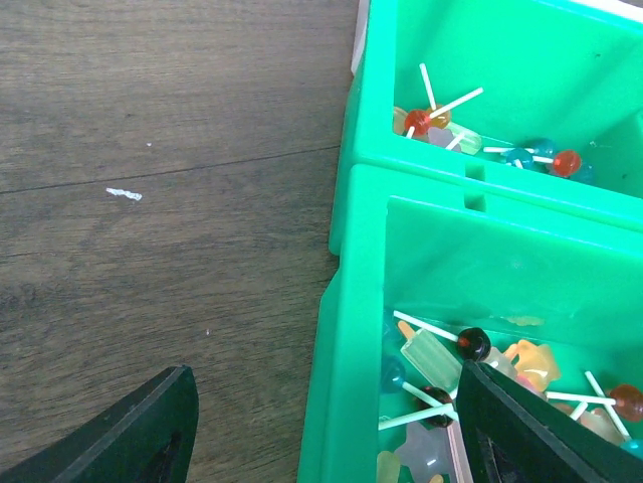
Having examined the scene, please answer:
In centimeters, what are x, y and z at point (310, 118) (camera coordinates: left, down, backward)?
(0.8, -6.9, -21.5)

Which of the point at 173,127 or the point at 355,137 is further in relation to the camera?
the point at 173,127

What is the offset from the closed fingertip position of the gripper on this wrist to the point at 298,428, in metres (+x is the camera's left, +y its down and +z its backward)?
(0.010, 0.033, -0.049)

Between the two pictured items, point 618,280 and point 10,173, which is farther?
point 10,173

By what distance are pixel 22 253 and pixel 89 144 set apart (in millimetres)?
57

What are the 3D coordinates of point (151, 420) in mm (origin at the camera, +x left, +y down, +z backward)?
(32, 32, -72)

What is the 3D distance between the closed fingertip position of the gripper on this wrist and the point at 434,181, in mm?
60

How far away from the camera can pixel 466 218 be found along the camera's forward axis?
105 millimetres

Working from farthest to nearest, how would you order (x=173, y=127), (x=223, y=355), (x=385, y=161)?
(x=173, y=127), (x=223, y=355), (x=385, y=161)

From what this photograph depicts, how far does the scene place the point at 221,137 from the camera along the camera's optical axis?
19.6cm

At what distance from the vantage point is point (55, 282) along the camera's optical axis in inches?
5.84

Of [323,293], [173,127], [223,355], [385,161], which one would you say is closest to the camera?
[385,161]

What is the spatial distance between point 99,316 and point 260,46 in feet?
0.57

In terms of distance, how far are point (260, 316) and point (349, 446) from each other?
92 mm

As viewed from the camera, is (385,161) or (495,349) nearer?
(385,161)

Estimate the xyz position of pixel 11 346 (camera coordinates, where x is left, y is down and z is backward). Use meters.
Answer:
(0.109, 0.035, -0.135)

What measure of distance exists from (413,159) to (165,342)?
0.364 feet

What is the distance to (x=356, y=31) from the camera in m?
0.26

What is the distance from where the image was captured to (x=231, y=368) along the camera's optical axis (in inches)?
5.84

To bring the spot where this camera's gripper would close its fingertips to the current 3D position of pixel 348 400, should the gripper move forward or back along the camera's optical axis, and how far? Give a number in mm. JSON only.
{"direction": "back", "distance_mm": 18}

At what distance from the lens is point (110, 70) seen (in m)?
0.20

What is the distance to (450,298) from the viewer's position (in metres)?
0.15

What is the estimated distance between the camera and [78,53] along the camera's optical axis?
0.20 m

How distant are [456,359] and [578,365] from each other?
6.5 centimetres

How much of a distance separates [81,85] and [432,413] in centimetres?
21.6

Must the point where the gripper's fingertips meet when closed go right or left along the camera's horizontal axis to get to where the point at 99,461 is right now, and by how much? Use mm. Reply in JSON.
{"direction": "left", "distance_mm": 33}

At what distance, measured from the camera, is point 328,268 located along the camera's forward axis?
0.579ft
